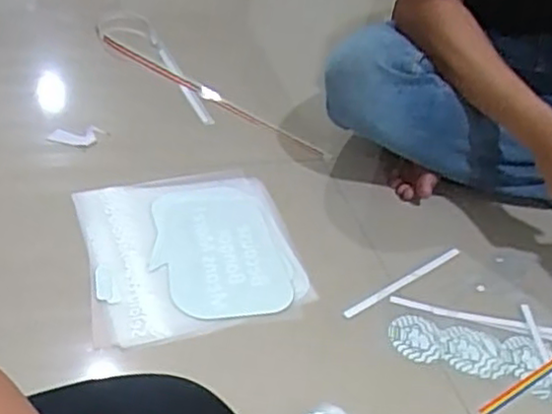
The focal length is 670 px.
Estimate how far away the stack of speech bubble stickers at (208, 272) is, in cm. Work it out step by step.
Opposite edges: (91, 322), (314, 288)
Actual size ~ 28.7 cm
Size in pixels = sqrt((314 - 91)**2 + (322 - 288)**2) = 226 px
Distance from the camera = focal length * actual size / size in pixels = 670 * 28.7 / 226 = 85.1 cm
